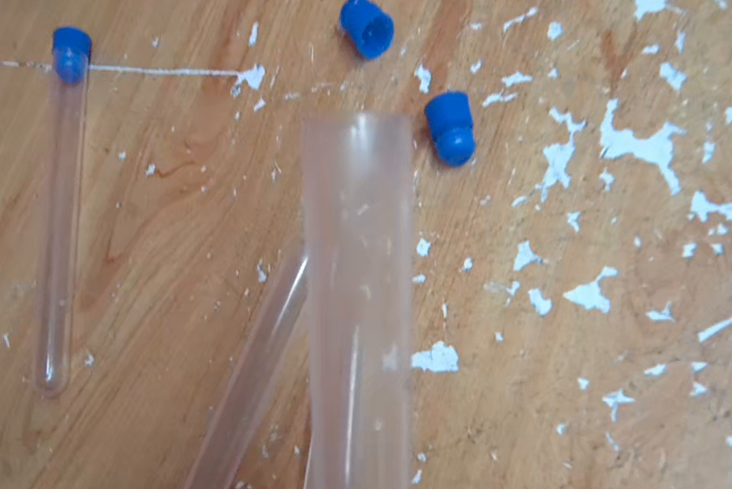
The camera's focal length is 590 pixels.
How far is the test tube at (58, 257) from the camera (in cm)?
25.5
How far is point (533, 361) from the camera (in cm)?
18.4
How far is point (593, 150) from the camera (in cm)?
19.6
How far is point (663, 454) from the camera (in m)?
0.17
